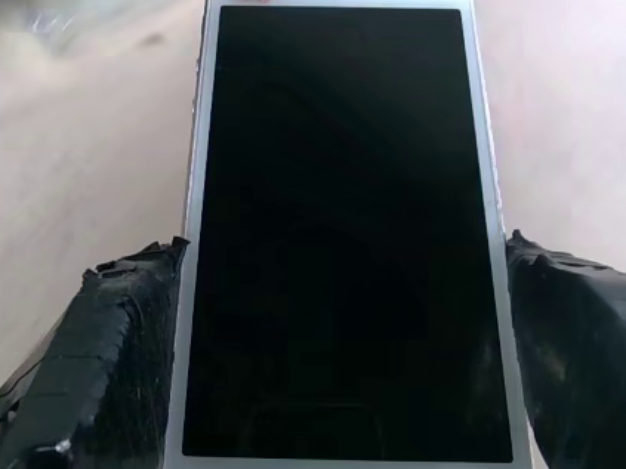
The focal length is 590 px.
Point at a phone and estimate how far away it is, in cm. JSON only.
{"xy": [348, 429], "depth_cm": 8.9}
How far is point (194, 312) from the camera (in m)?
0.097
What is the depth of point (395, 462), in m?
0.087
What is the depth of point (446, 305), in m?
0.096
